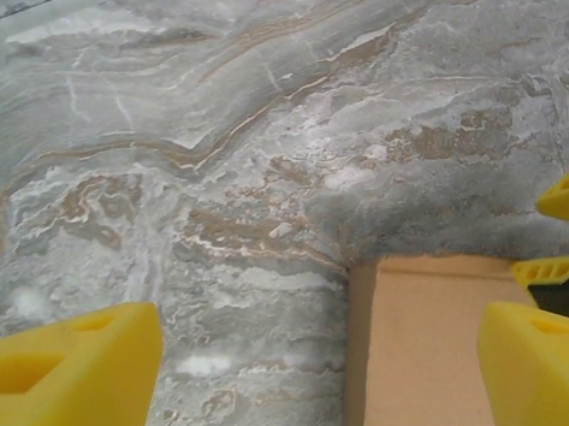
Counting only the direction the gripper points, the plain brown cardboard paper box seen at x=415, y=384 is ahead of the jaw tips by 15.4 cm.
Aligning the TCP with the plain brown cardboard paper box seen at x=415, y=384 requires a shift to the right.
